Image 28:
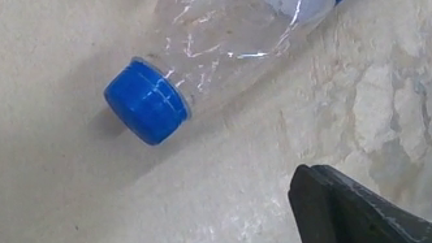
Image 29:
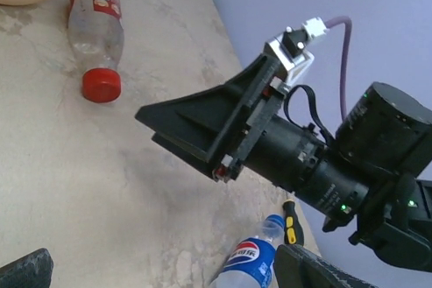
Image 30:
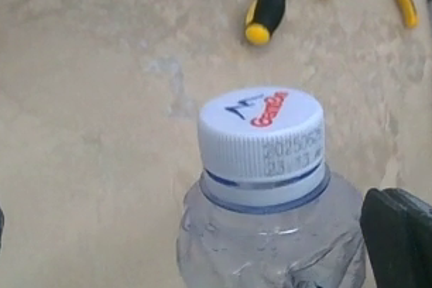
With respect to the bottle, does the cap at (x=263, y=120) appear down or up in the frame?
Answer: up
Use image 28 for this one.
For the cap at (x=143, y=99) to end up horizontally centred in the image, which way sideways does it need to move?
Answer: right
